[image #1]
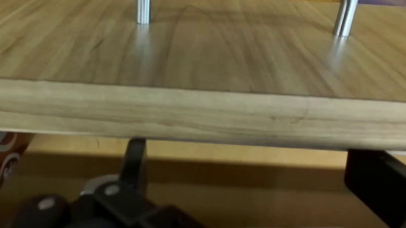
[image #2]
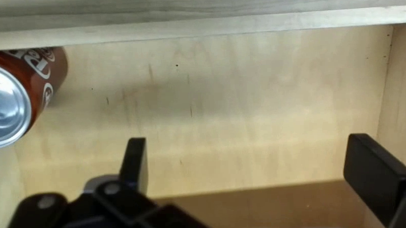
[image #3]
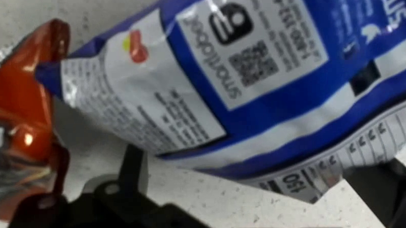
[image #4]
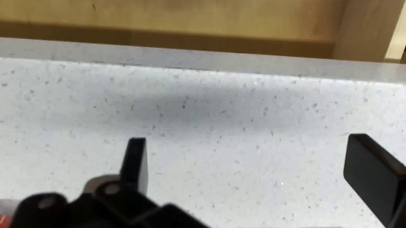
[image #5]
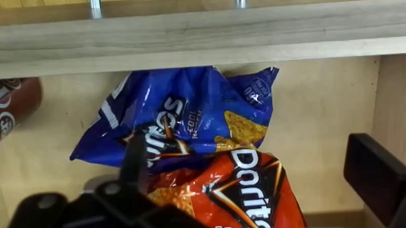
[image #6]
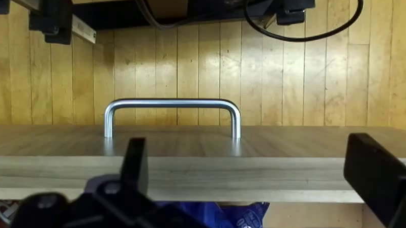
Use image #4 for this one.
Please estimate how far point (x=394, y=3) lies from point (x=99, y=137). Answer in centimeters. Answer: It comes to 23 centimeters.
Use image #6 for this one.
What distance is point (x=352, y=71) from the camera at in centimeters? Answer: 101 centimeters, roughly.
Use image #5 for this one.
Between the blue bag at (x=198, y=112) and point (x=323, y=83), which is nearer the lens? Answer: The blue bag at (x=198, y=112) is closer.
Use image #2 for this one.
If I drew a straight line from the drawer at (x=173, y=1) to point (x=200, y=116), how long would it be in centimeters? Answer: Roughly 16 centimeters in a straight line.
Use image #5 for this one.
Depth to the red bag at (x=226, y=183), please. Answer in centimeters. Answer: Maybe 27 centimeters.
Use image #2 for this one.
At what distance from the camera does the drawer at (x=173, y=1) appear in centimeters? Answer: Depth: 20 centimeters.
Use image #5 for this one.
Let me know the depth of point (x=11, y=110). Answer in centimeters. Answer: About 25 centimeters.
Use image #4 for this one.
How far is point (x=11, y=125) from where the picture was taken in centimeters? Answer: About 23 centimeters.
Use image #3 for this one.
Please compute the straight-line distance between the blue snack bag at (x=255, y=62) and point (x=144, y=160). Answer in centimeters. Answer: I get 7 centimeters.
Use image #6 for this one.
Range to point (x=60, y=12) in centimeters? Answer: Roughly 31 centimeters.
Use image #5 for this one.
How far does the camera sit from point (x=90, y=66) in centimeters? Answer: The camera is 20 centimeters from point (x=90, y=66).
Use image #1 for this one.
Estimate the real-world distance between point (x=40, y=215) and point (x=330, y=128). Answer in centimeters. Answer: About 10 centimeters apart.
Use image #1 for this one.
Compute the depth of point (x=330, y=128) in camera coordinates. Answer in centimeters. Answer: That's 14 centimeters.
